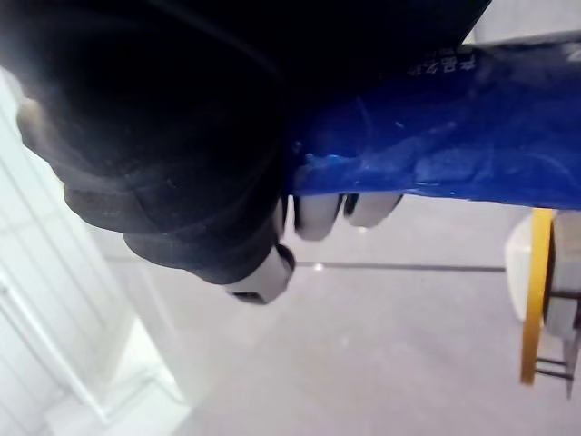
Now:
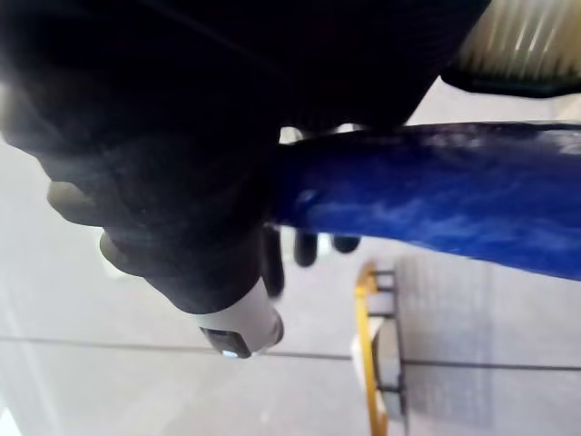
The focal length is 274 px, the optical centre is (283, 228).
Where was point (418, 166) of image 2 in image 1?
moved
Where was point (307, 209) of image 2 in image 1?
moved
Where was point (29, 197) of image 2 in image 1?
hidden
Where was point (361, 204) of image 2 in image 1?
moved
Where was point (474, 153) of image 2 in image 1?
moved
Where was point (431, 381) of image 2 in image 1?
out of view
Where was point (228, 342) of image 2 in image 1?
on the gripper
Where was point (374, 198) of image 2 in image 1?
moved
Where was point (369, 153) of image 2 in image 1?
moved
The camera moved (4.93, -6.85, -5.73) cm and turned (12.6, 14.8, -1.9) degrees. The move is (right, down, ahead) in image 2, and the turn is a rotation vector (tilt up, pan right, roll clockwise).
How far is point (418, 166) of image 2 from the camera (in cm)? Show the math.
Same point in image 1: it moved, so can't triangulate
Depth by eye ≈ 7.5 cm
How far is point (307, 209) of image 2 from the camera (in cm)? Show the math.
Same point in image 1: it moved, so can't triangulate
Depth by eye ≈ 8.6 cm
